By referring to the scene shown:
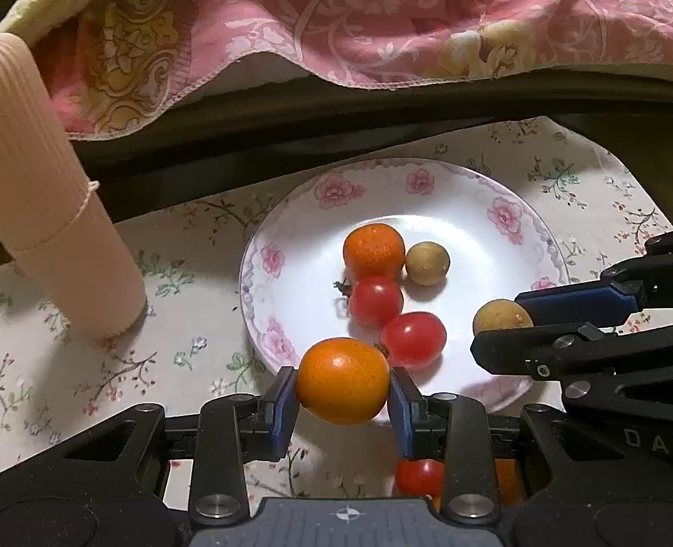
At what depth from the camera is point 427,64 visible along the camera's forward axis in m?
0.23

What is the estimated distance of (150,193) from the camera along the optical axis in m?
0.27

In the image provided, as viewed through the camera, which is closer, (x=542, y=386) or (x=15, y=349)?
(x=542, y=386)

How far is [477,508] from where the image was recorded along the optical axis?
0.185ft

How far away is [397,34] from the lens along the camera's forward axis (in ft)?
0.77

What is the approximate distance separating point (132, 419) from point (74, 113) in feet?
0.67

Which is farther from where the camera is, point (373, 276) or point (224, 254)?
point (224, 254)

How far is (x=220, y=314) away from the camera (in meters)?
0.26

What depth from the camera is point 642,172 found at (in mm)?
336

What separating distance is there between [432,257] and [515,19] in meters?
0.17

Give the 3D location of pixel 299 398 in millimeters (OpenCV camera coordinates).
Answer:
(-13, 42, 141)

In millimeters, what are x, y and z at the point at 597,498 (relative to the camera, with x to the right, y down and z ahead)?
(43, 37, 54)

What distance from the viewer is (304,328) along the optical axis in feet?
0.78

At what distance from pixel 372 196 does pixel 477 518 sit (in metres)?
0.25

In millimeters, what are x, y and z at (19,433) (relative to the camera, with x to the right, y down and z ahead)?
(-202, 100, 205)

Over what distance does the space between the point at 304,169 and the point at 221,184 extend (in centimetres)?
5.8

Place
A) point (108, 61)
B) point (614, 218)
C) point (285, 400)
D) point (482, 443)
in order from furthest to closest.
point (614, 218)
point (108, 61)
point (285, 400)
point (482, 443)

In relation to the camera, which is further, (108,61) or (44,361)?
(44,361)

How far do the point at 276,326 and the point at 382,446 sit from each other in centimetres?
8.4

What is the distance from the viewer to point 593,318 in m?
0.14

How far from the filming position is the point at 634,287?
12.8cm

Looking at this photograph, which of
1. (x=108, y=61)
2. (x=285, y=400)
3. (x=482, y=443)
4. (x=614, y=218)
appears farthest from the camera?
(x=614, y=218)

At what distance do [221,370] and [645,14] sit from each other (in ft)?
1.40
